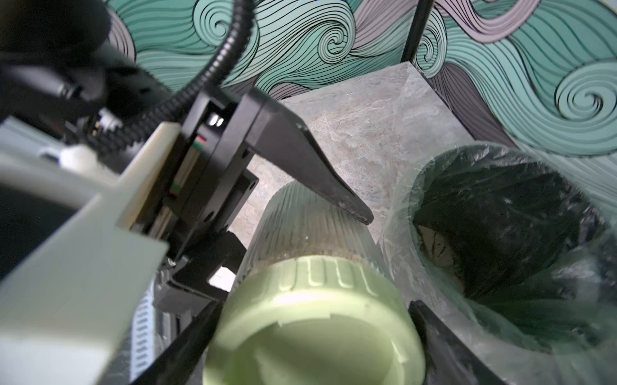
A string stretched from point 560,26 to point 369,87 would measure 0.393 meters.
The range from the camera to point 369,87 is 0.671 meters.
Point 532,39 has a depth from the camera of 0.420 meters.
